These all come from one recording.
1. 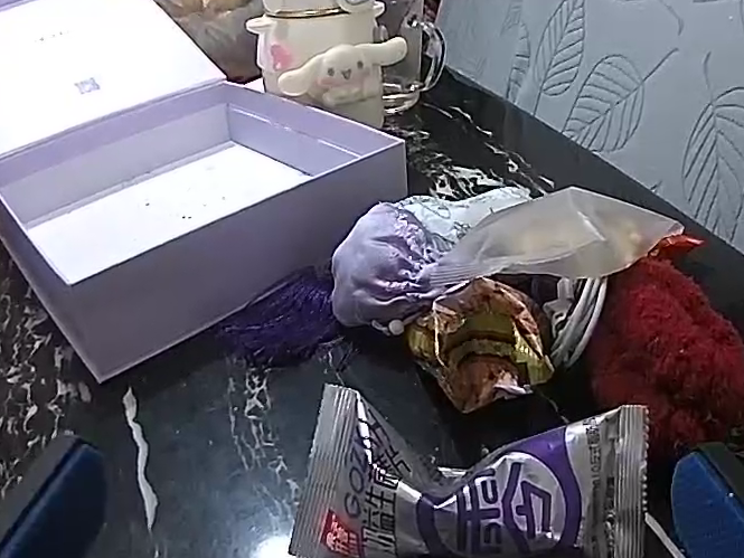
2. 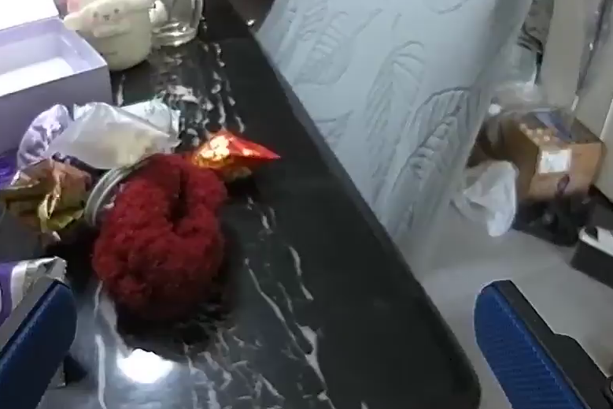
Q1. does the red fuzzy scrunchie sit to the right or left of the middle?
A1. left

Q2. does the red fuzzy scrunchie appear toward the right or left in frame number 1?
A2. right

